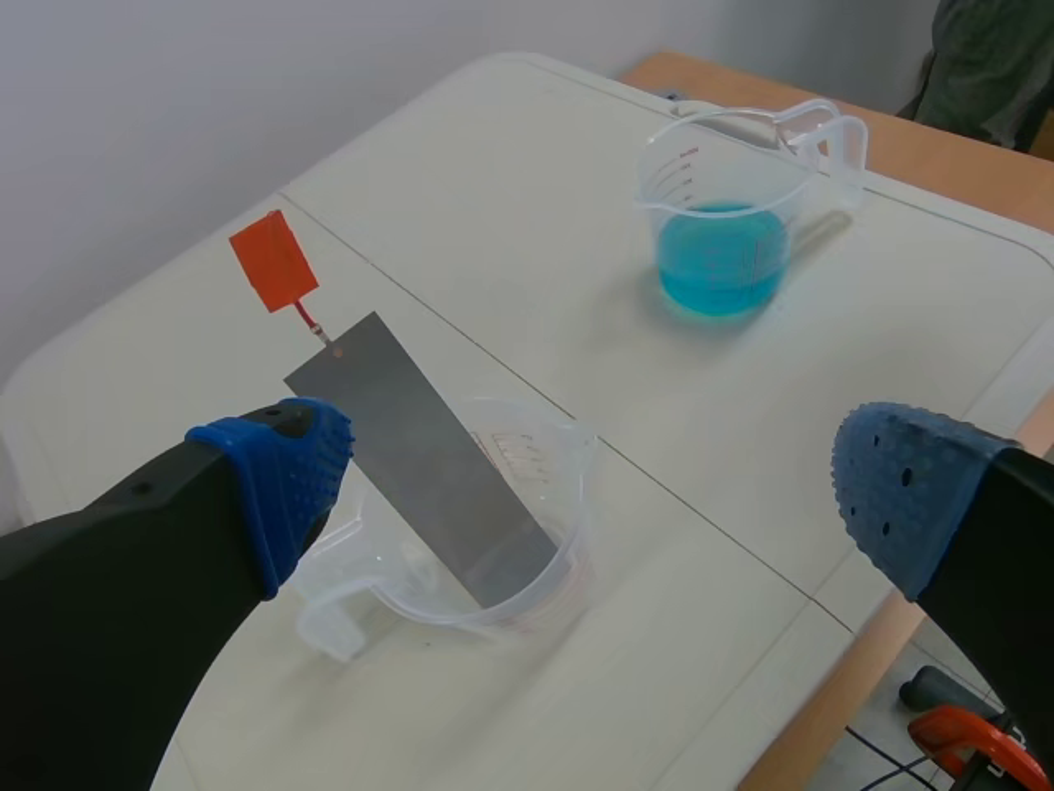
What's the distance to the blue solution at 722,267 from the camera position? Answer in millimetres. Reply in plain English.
Relative to the camera, the blue solution at 722,267 sits at a depth of 350 millimetres.
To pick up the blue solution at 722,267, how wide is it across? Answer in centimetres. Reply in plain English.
The real-world width of the blue solution at 722,267 is close to 6.9 centimetres.
